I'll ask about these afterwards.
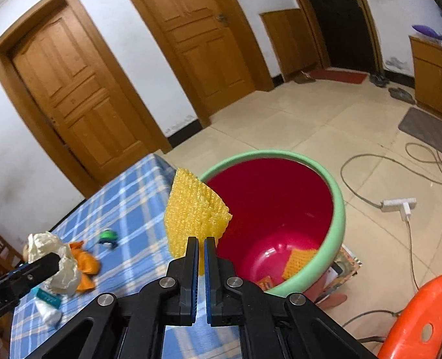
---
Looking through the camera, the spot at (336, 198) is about 0.193m away.
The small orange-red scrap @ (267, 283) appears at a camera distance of 0.375m.
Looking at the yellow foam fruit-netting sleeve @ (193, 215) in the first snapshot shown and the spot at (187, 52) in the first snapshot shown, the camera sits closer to the yellow foam fruit-netting sleeve @ (193, 215) in the first snapshot shown.
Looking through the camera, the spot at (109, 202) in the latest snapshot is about 0.374m away.
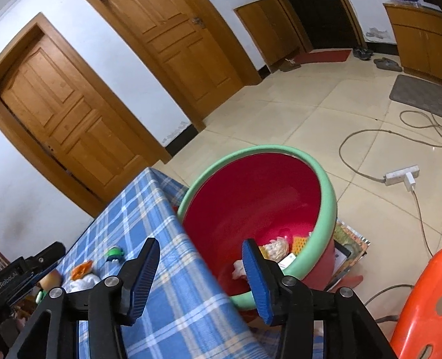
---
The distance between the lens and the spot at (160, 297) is 0.194m.
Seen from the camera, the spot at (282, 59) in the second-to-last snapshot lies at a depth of 1.945m.
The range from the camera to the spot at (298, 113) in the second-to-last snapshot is 1.460m.
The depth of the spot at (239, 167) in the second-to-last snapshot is 0.340m.
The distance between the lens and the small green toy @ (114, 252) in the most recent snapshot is 0.277m.
